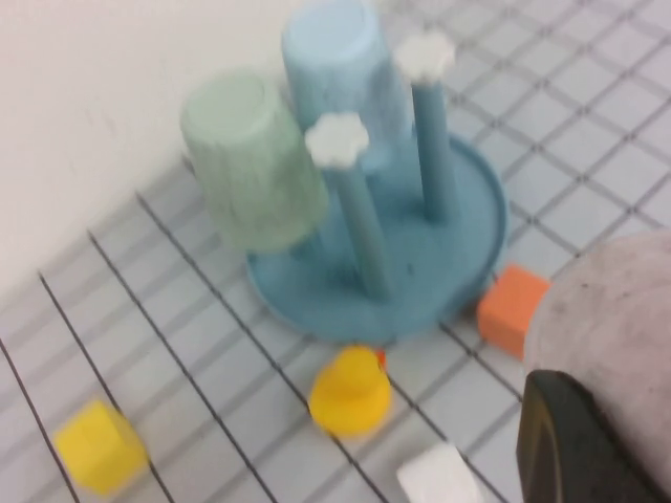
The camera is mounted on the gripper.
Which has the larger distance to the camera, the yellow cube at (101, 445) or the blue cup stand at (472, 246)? Of the two, the yellow cube at (101, 445) and the blue cup stand at (472, 246), the farther is the blue cup stand.
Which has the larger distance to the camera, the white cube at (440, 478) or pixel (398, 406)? Of the two, the white cube at (440, 478) and pixel (398, 406), the farther is pixel (398, 406).
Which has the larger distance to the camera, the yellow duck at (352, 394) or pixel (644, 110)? Of the two, the yellow duck at (352, 394) and pixel (644, 110), the farther is pixel (644, 110).
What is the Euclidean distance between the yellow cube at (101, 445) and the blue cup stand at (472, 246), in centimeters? The direct distance between the yellow cube at (101, 445) and the blue cup stand at (472, 246) works out to 26.9 centimeters.
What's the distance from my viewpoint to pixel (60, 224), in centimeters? Pixel (60, 224) has a depth from the camera of 51.7 centimeters.
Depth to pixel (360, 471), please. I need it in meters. Relative to the camera, pixel (360, 471) sits at a depth of 0.374 meters.
